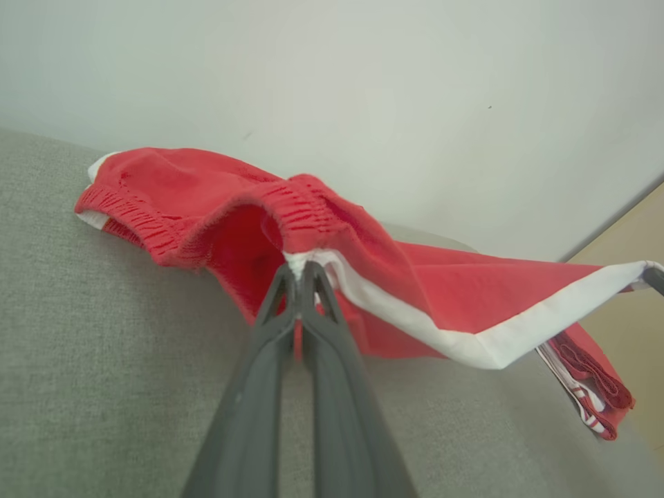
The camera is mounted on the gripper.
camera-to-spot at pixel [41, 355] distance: 0.124 meters
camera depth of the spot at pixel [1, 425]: 0.101 meters
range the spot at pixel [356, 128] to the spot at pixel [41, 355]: 0.511 meters
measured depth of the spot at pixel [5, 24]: 0.285 meters
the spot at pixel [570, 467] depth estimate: 0.306 meters
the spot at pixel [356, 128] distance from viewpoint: 0.548 meters
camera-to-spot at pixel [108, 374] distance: 0.134 meters
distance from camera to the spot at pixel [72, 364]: 0.128 meters
